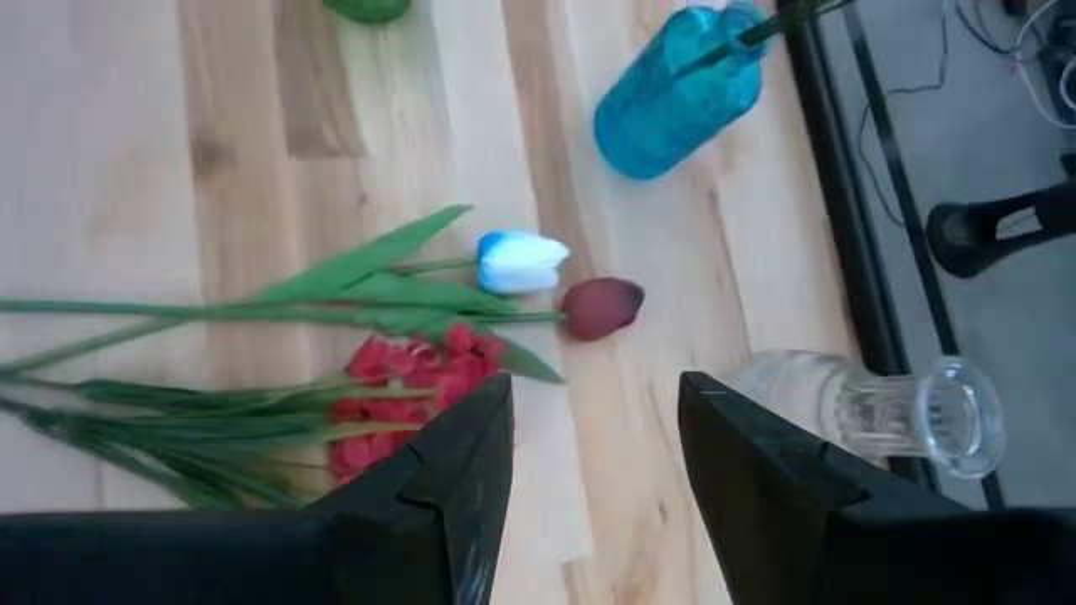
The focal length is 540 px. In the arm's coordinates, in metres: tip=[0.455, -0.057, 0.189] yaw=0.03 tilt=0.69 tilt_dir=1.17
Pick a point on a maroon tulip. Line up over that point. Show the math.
Maroon tulip: at (602, 301)
Spot straight below the gripper: (450, 428)
Gap right in the image ≈ 0.075 m
Gap up in the image ≈ 0.068 m
Image right, in the arm's axes = (cos(yaw), sin(yaw)) = (cos(0.03), sin(0.03)) = (1.000, 0.030)
Image up, in the arm's axes = (-sin(yaw), cos(yaw)) = (-0.030, 1.000)
Move = gap right · image right + gap up · image up = 0.075 · (1.000, 0.030) + 0.068 · (-0.030, 1.000) = (0.073, 0.070) m
New position = tip + move = (0.455, -0.057) + (0.073, 0.070) = (0.528, 0.013) m
Distance to move = √(0.073² + 0.070²) = 0.101 m
Lined up before moving (within 0.02 m)? 0.101 ≥ 0.02, so no
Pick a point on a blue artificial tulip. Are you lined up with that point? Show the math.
Blue artificial tulip: at (522, 257)
Spot straight below the gripper: (450, 428)
Gap right in the image ≈ 0.026 m
Gap up in the image ≈ 0.083 m
Image right, in the arm's axes = (cos(yaw), sin(yaw)) = (cos(0.03), sin(0.03)) = (1.000, 0.030)
Image up, in the arm's axes = (-sin(yaw), cos(yaw)) = (-0.030, 1.000)
Move = gap right · image right + gap up · image up = 0.026 · (1.000, 0.030) + 0.083 · (-0.030, 1.000) = (0.024, 0.084) m
New position = tip + move = (0.455, -0.057) + (0.024, 0.084) = (0.479, 0.027) m
Distance to move = √(0.024² + 0.084²) = 0.087 m
Lined up (within 0.02 m)? 0.087 ≥ 0.02, so no
